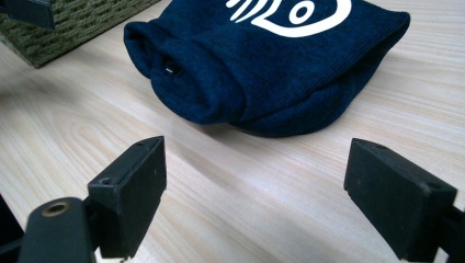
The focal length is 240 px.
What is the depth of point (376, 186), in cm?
7.8
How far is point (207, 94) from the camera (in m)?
0.145
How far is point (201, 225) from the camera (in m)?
0.138
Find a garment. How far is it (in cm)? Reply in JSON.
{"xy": [274, 66], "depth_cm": 16.3}
